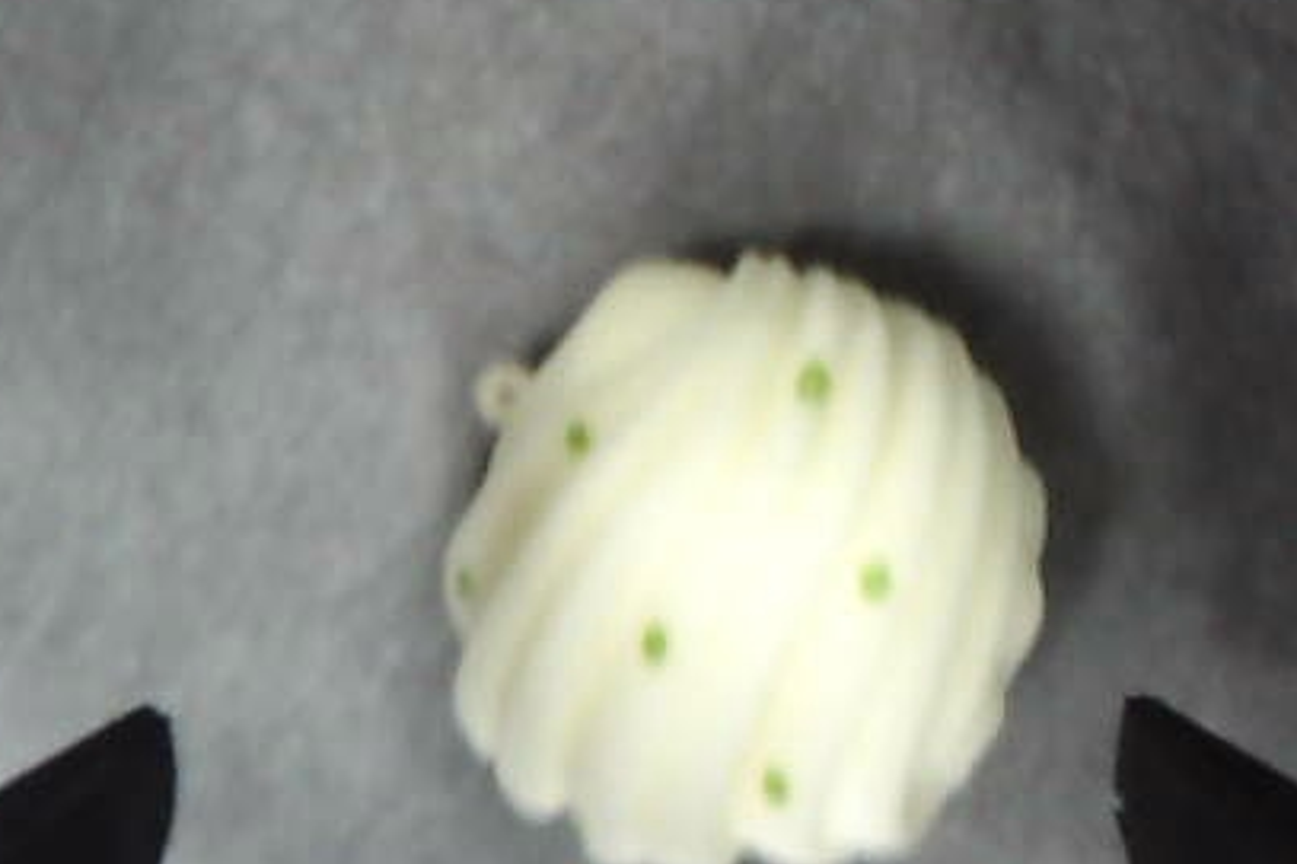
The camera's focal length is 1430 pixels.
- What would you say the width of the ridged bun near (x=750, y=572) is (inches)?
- about 2.2 in
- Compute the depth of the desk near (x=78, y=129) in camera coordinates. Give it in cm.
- about 15.1 cm
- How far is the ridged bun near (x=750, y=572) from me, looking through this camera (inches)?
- about 4.8 in
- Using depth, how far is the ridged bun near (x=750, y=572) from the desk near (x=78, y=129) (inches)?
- about 3.4 in
